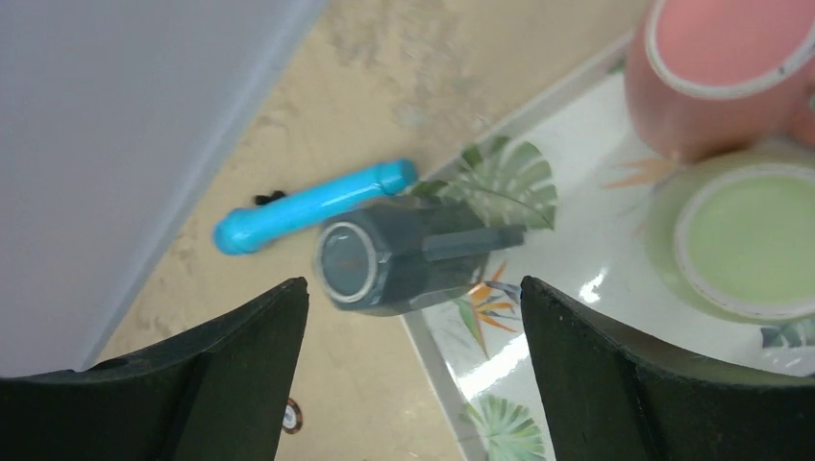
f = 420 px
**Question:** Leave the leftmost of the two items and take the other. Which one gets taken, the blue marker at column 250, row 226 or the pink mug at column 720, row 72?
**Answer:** The pink mug.

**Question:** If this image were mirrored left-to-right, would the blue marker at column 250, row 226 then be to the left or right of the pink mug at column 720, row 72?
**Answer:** Right.

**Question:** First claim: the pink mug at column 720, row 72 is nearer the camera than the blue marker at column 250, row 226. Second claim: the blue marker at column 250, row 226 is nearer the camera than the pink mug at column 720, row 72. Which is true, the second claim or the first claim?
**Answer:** The first claim.

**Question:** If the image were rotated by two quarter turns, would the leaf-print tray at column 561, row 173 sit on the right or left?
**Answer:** Left.

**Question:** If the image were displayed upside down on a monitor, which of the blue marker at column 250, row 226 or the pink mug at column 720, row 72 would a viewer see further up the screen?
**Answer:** The blue marker.

